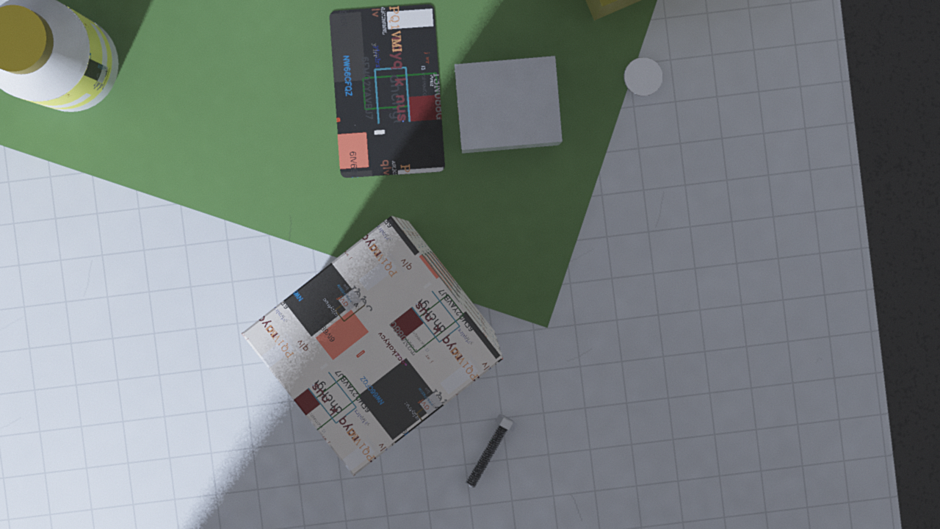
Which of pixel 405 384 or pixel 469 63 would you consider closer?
pixel 405 384

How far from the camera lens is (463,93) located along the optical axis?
78.6 centimetres

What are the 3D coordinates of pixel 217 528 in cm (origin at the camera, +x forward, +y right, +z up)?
(82.1, -13.0, -13.7)

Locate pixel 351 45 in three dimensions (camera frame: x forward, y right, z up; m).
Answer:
(0.816, -0.061, 0.112)

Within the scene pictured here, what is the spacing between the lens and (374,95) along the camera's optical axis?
81.6 cm

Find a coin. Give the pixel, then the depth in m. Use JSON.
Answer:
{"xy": [643, 76], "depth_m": 0.815}

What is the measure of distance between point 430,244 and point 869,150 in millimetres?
722

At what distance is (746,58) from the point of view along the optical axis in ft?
2.684

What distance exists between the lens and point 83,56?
74.4cm

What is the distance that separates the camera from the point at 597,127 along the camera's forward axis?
2.682 feet

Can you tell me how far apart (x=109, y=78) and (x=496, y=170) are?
0.202 meters

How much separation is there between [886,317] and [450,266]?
28.44 inches

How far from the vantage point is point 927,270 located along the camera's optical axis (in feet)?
4.684

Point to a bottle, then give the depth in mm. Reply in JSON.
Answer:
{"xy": [54, 55], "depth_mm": 728}

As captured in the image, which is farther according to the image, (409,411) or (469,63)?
(469,63)

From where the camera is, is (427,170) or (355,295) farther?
(427,170)

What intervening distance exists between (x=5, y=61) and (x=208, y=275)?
16.2 centimetres

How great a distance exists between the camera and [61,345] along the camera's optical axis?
81.9 centimetres

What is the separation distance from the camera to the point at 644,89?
2.674 feet
